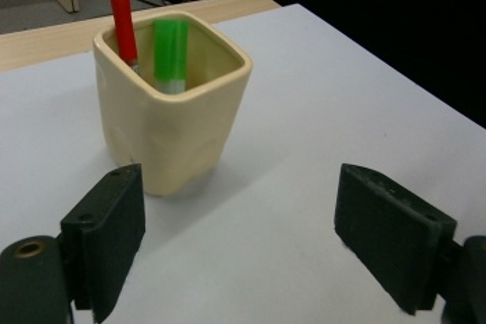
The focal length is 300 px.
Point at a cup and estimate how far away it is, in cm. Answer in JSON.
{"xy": [165, 129], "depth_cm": 17.8}
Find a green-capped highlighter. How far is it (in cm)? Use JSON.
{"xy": [169, 28], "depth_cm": 20.4}
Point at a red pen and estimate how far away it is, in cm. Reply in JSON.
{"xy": [126, 33], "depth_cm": 18.9}
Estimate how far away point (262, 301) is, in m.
0.218
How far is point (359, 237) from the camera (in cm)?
8.8
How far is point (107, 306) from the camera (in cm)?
7.1
